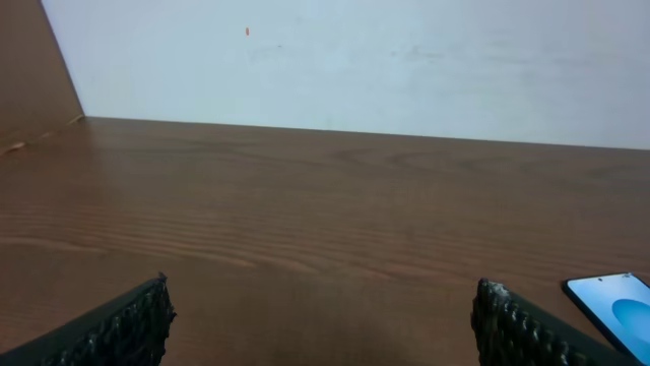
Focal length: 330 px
the phone located at (610, 296) left/right from fingers: Right 25.2 cm.
